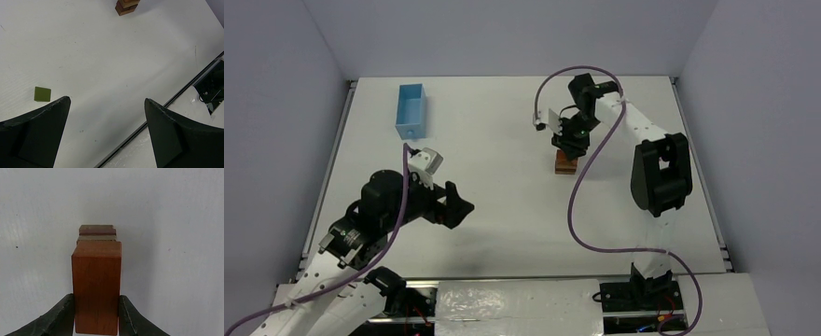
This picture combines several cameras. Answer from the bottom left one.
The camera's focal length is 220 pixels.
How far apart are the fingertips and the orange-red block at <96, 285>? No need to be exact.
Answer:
0.01m
